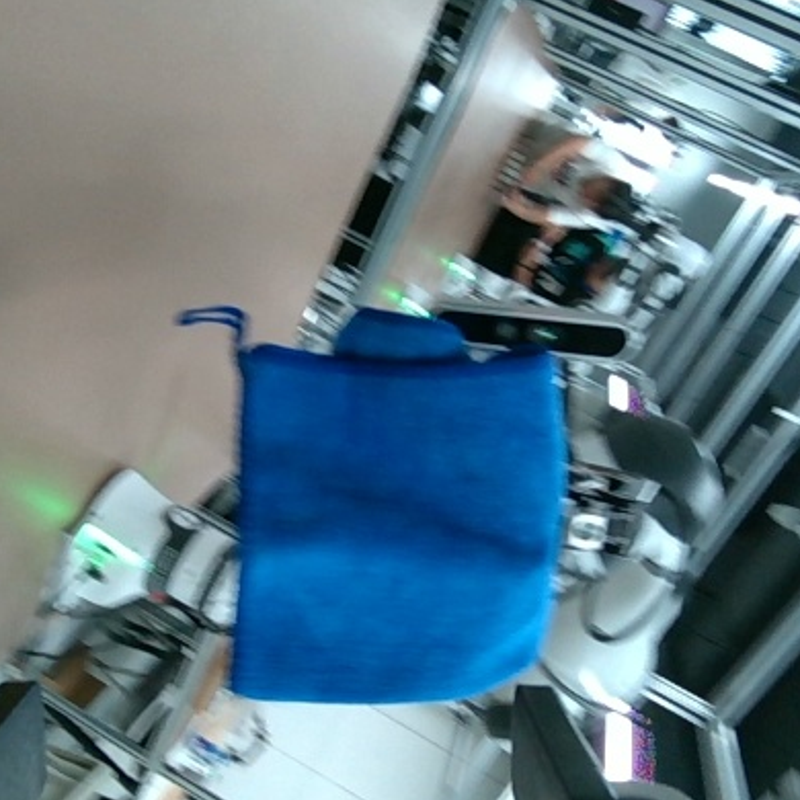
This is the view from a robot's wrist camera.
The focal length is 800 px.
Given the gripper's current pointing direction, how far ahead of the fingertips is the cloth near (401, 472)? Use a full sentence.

The forward distance from the fingertips along the approach axis to the cloth near (401, 472) is 6in.

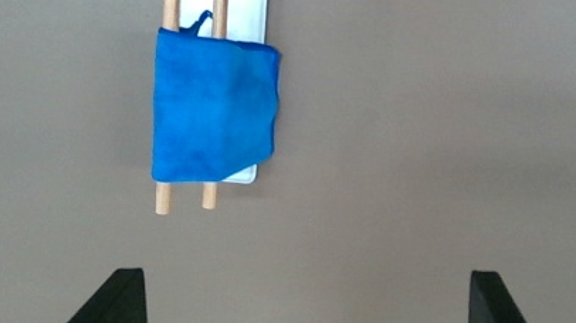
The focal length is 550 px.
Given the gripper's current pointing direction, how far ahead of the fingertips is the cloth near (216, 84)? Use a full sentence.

The forward distance from the fingertips along the approach axis to the cloth is 15in.

